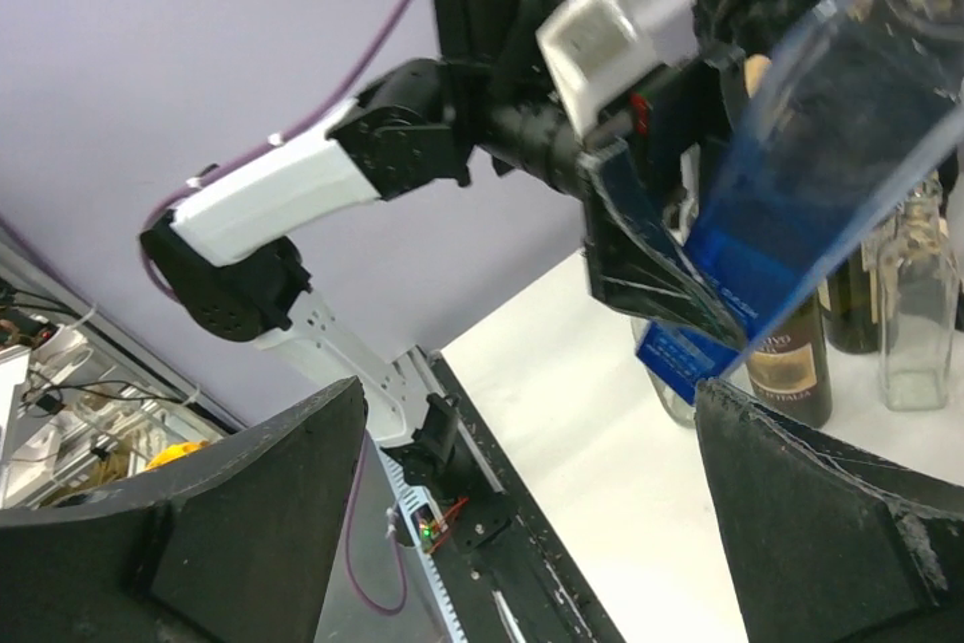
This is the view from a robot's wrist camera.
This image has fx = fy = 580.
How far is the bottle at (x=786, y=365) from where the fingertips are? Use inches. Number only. 17.2
